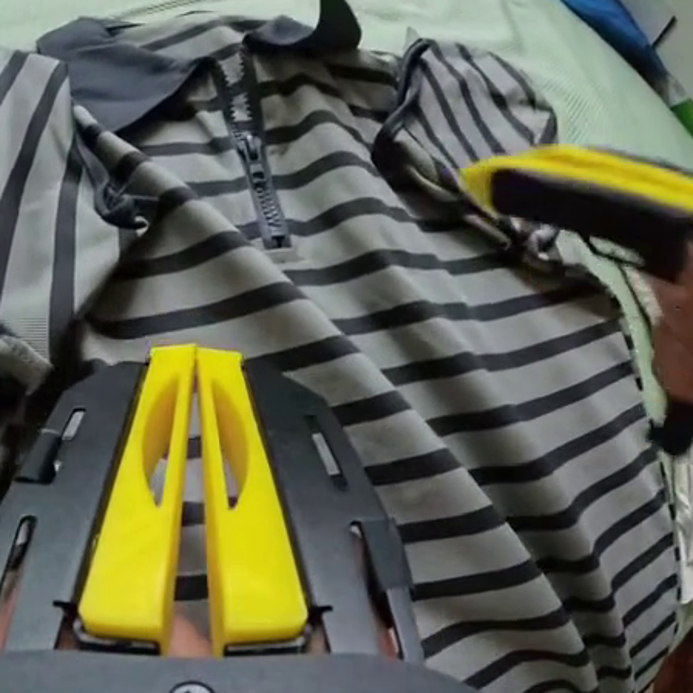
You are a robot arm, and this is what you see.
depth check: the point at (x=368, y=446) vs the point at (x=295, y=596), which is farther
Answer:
The point at (x=368, y=446)
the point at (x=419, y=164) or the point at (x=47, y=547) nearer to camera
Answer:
The point at (x=47, y=547)
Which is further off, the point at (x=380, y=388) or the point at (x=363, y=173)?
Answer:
The point at (x=363, y=173)
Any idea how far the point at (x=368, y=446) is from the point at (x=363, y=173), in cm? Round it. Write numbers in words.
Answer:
Eighteen centimetres
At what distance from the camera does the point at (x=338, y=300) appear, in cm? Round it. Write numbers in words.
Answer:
Twenty-eight centimetres
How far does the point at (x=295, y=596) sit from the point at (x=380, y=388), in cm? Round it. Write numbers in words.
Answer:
Seventeen centimetres
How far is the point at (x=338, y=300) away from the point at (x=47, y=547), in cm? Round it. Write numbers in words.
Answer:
Twenty-three centimetres
